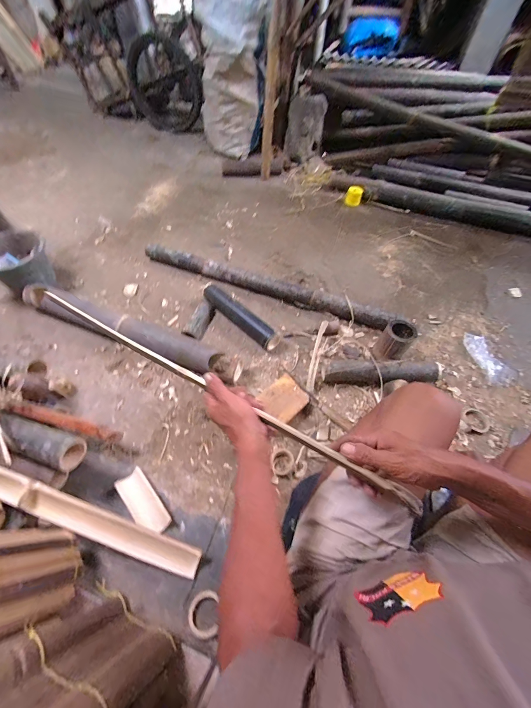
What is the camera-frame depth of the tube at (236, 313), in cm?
105.7
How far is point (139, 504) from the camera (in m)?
0.674
